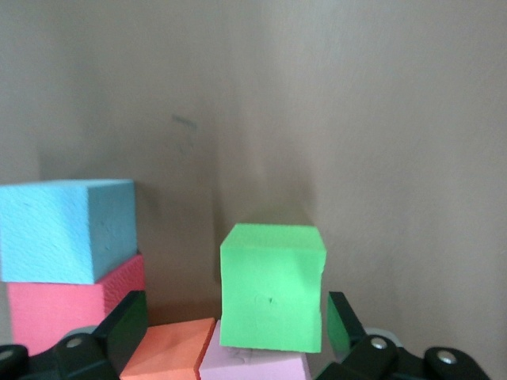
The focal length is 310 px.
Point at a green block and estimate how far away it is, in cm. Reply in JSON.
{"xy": [272, 263], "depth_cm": 15.4}
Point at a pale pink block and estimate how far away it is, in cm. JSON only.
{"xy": [46, 310], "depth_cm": 19.2}
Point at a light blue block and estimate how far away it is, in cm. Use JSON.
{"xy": [67, 231], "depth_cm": 18.2}
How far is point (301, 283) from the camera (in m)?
0.153
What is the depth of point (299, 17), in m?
0.212
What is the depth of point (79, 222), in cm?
18.1
